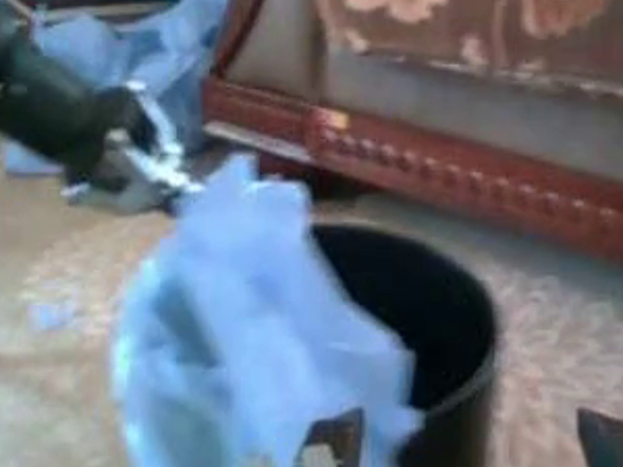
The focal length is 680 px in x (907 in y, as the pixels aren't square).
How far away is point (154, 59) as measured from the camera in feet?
4.640

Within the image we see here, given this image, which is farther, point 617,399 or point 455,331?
point 617,399

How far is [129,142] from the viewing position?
19.14 inches

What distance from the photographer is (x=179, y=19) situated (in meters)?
1.430

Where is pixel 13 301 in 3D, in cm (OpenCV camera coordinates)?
(-39.2, 6.9, 99.3)

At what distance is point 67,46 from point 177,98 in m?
0.204

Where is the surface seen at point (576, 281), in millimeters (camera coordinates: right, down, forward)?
(418, 57, 1017)

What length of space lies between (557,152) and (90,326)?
0.652m

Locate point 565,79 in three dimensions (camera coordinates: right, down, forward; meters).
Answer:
(0.321, -0.146, 0.812)

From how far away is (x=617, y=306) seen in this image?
0.963 meters

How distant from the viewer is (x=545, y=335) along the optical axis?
2.989 ft

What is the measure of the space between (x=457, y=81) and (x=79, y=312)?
0.573 metres

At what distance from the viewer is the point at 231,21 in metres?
1.191

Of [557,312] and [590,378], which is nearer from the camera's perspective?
[590,378]

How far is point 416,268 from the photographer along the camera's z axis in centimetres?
51.5

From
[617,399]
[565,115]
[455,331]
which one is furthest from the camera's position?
[565,115]

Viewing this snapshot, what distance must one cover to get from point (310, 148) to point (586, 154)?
0.460 metres

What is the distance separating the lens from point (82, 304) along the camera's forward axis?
983 mm

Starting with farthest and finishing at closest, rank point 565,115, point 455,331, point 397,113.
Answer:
point 397,113
point 565,115
point 455,331

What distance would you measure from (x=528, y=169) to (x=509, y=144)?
40 millimetres

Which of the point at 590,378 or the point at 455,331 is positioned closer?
the point at 455,331

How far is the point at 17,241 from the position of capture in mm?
1121

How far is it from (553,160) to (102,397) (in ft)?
2.055
